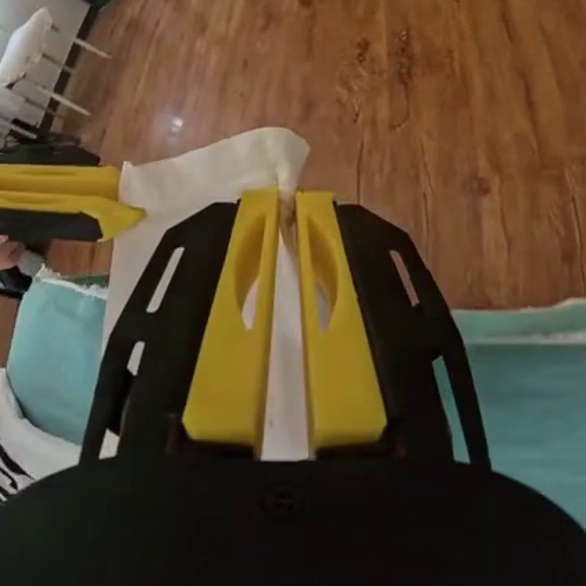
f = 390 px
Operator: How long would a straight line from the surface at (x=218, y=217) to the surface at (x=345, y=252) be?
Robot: 34 millimetres
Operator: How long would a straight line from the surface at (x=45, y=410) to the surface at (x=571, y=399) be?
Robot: 566 millimetres
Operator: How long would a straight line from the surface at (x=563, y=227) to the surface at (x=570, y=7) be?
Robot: 568 millimetres
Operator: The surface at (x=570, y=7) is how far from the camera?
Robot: 636 millimetres
